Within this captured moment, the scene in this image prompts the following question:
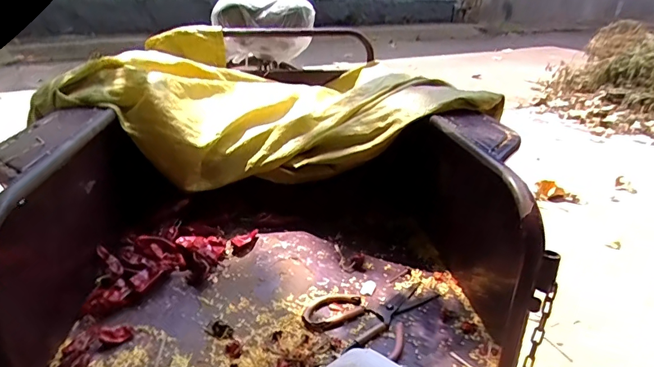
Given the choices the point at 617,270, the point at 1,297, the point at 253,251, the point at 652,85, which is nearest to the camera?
the point at 1,297

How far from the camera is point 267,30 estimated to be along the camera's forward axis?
99.6 centimetres

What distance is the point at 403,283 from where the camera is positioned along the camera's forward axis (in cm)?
65.0

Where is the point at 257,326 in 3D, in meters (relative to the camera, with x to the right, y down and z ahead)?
(-0.090, 0.187, 0.567)

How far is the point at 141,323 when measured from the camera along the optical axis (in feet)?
1.876

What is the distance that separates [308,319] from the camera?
576 mm

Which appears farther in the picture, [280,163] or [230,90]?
[230,90]

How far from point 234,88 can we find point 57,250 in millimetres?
481

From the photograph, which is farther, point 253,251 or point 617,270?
point 617,270

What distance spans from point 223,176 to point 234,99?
0.202 m

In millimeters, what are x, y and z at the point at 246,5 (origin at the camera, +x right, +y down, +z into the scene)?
(-189, -419, 1025)

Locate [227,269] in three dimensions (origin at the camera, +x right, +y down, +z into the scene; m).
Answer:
(-0.156, 0.135, 0.682)

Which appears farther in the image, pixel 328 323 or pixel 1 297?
pixel 328 323

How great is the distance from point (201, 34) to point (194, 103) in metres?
0.249

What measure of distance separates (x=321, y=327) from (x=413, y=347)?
4.60 inches

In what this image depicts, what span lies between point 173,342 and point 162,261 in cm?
16.5

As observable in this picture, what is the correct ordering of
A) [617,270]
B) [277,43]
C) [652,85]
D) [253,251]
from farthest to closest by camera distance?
[652,85] → [617,270] → [277,43] → [253,251]

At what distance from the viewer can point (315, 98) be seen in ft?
3.114

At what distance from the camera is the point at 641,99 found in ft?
7.793

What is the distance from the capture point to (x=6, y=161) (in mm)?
490

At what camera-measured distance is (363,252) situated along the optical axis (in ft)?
2.339

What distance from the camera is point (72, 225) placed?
604 millimetres

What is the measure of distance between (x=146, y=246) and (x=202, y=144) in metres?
0.192
